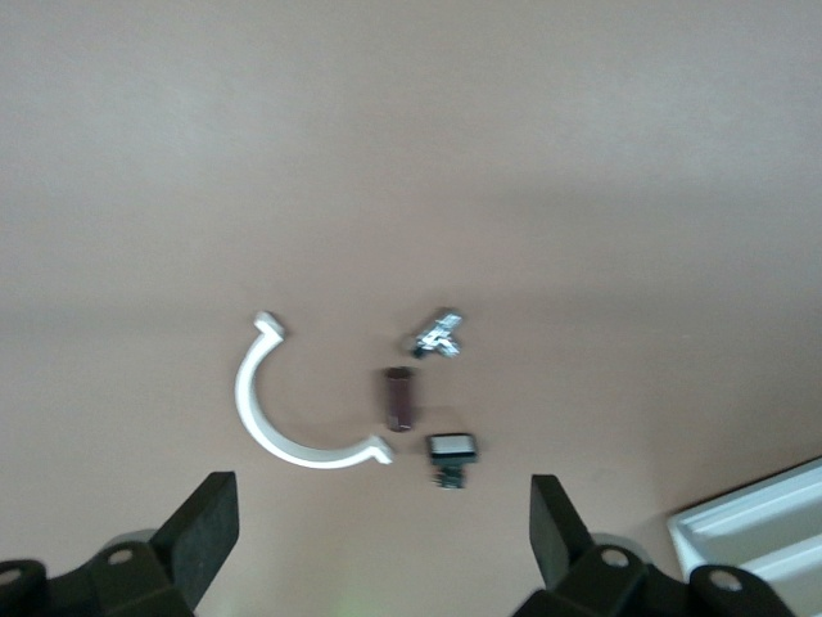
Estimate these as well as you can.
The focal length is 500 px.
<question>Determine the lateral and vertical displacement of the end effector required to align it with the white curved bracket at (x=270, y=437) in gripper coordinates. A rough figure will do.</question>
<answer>Shift 14 cm to the left and 10 cm down.</answer>
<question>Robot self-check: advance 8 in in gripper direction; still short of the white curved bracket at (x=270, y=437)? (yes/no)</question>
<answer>yes</answer>
